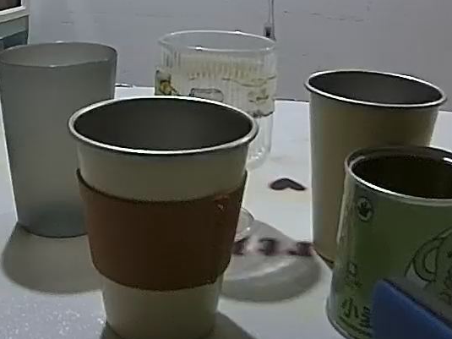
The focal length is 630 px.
Q1. Given that the white cup near (162, 162) won't move, must the metal cup near (411, 219) go left or right to reach it?
A1. left

Q2. For grasp planning: is the width of the white cup near (162, 162) less than 28 millimeters? (Y/N)
A2. N

Q3. To head to the white cup near (162, 162), should the metal cup near (411, 219) move down or up in the image?
A3. up

